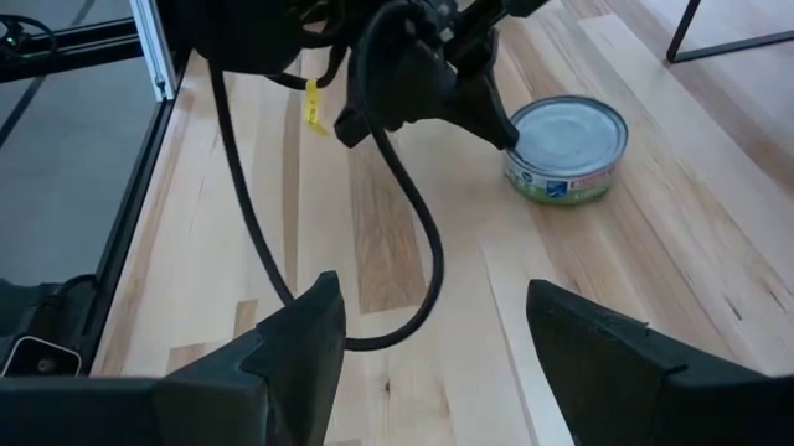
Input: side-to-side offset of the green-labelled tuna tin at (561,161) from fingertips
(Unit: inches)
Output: Right by 4.0 inches
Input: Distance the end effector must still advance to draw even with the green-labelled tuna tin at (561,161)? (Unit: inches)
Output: Approximately 7.5 inches
